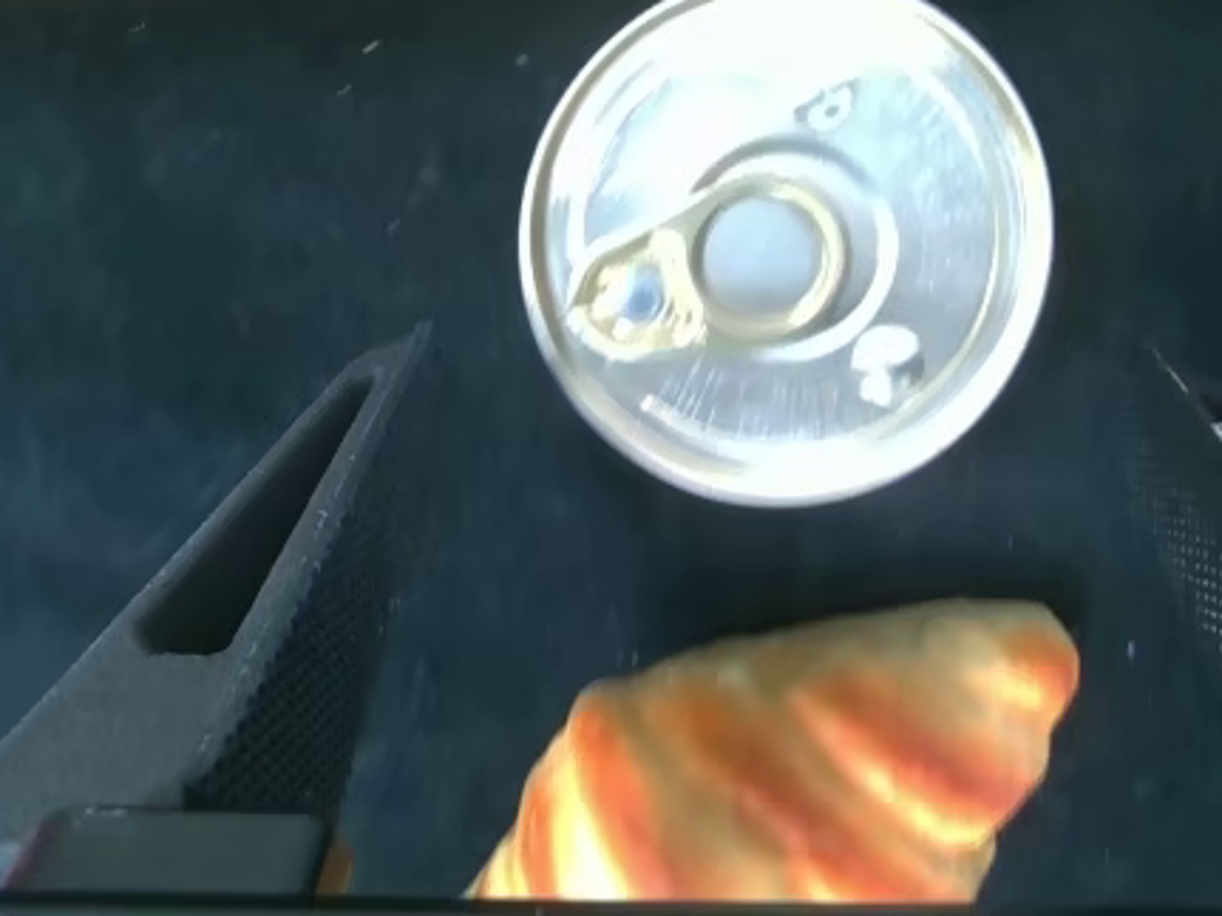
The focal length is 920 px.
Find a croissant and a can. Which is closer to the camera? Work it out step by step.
Croissant: pixel (786, 764), depth: about 14.6 cm
Can: pixel (783, 231), depth: about 11.7 cm
Depths: 11.7 < 14.6
Answer: can
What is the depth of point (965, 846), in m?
0.15
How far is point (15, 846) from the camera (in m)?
0.06
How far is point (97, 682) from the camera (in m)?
0.08
